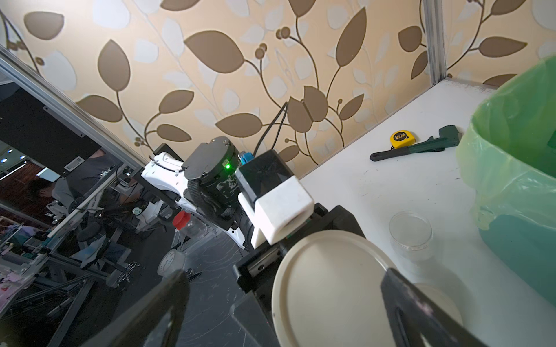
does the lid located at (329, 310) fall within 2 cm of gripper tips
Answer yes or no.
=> No
